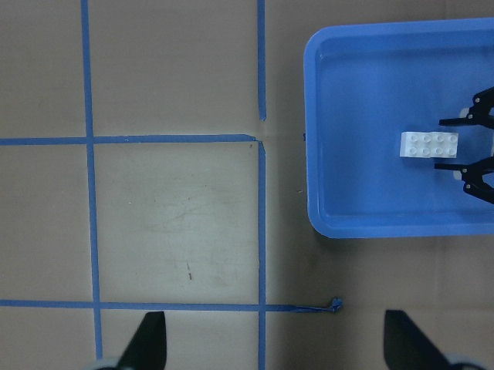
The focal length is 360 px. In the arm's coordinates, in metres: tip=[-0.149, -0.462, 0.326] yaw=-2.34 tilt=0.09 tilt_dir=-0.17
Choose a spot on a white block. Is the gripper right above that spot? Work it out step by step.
White block: pixel (434, 144)
Going straight down, the gripper lands at: (272, 217)
Gap right in the picture ≈ 0.207 m
Gap up in the picture ≈ 0.094 m
Picture right, in the arm's axes = (cos(yaw), sin(yaw)) = (cos(-2.34), sin(-2.34)) = (-0.696, -0.718)
Picture up, in the arm's axes = (-sin(yaw), cos(yaw)) = (0.718, -0.696)
Move = gap right * picture right + gap up * picture up = 0.207 * (-0.696, -0.718) + 0.094 * (0.718, -0.696) = (-0.077, -0.214) m
Goal = tip + move = (-0.149, -0.462) + (-0.077, -0.214) = (-0.226, -0.676) m
Distance to move = sqrt((-0.077)^2 + (-0.214)^2) = 0.227 m
Lined up (within 0.02 m)? 0.227 >= 0.02, so no
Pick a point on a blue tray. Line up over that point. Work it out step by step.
Blue tray: pixel (381, 81)
Going straight down, the gripper lands at: (272, 217)
Gap right in the picture ≈ 0.146 m
Gap up in the picture ≈ 0.179 m
Picture right, in the arm's axes = (cos(yaw), sin(yaw)) = (cos(-2.34), sin(-2.34)) = (-0.696, -0.718)
Picture up, in the arm's axes = (-sin(yaw), cos(yaw)) = (0.718, -0.696)
Move = gap right * picture right + gap up * picture up = 0.146 * (-0.696, -0.718) + 0.179 * (0.718, -0.696) = (0.027, -0.229) m
Goal = tip + move = (-0.149, -0.462) + (0.027, -0.229) = (-0.122, -0.691) m
Distance to move = sqrt(0.027^2 + (-0.229)^2) = 0.231 m
Lined up already (within 0.02 m)? 0.231 >= 0.02, so no
